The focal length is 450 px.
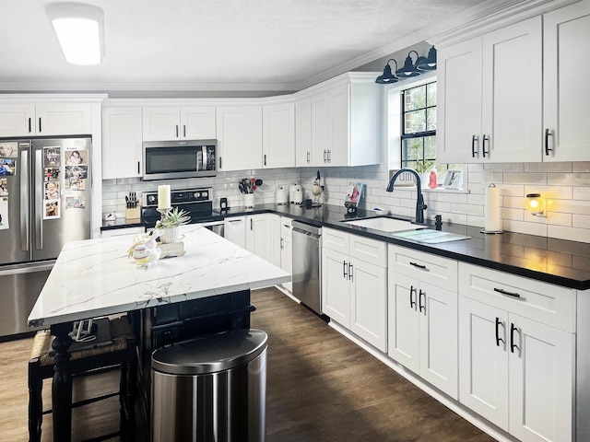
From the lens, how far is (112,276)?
226 centimetres

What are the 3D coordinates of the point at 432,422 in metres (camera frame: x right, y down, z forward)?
(0.78, 1.14, 2.55)

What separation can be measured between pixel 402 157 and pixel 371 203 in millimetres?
556

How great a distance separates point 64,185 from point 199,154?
1481mm

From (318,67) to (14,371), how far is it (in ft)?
12.7

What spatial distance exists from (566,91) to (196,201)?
13.2 ft

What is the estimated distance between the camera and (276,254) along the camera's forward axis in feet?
16.6

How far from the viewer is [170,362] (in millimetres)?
1864

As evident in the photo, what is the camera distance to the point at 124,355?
218 centimetres

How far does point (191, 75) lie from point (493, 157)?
11.3 ft

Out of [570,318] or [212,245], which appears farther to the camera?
[212,245]

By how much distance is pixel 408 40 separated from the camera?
12.2 ft

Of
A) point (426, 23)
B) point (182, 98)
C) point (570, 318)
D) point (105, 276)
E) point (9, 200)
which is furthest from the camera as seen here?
point (182, 98)

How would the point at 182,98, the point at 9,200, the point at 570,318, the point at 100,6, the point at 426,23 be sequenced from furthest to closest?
1. the point at 182,98
2. the point at 9,200
3. the point at 426,23
4. the point at 100,6
5. the point at 570,318

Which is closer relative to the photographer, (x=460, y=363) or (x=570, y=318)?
(x=570, y=318)

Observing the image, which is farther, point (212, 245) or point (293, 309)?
point (293, 309)

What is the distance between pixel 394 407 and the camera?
271 cm

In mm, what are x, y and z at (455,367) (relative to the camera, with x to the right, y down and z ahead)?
(914, 835, 2547)

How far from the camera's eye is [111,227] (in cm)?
456

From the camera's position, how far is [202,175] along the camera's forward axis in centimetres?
518

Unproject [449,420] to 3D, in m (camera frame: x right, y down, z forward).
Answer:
(0.88, 1.14, 2.56)

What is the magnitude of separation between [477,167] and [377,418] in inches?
72.8

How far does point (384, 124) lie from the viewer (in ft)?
13.9
